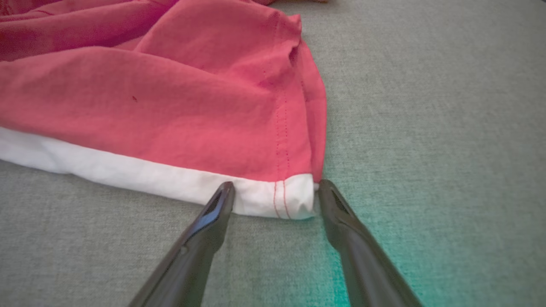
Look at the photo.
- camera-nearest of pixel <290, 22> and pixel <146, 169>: pixel <146, 169>
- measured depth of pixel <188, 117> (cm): 12.1
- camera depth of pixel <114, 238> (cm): 10.3
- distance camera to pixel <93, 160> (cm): 11.3
